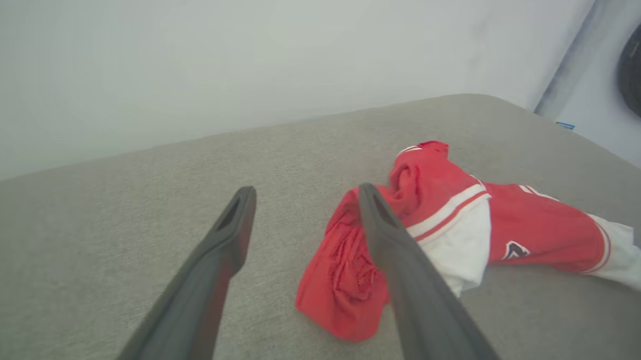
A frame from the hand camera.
**Check which of the garment at x=533, y=232 and the spot at x=392, y=56 is farther from the camera.**
The spot at x=392, y=56

**need distance the garment at x=533, y=232 to the spot at x=511, y=189
No need to be exact.**
58 mm

**distance from camera to the spot at x=462, y=213? No need to be exact.**
204 mm

**Is it the case that the spot at x=551, y=177 is closer to the camera than the spot at x=218, y=284? True or false?**
False

**what depth is the spot at x=563, y=102 at
No need to be exact.**
1045 mm

